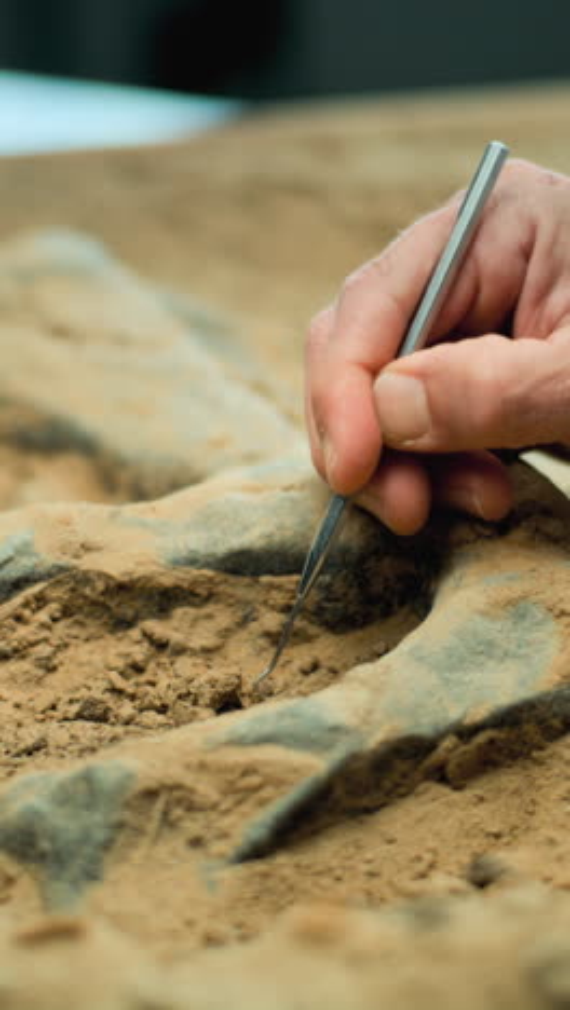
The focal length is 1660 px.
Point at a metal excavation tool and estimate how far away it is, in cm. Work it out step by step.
Location: (406, 348)
Edges: (260, 680), (501, 145)
Span in pixels = sqrt((501 - 260)^2 + (680 - 145)^2) = 587 px
True span: about 14.5 cm
Distance from the camera = focal length * true span / span in pixels = 1660 * 14.5 / 587 = 41.0 cm
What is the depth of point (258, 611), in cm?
39.8
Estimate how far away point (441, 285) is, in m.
0.409
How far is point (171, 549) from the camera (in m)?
0.400
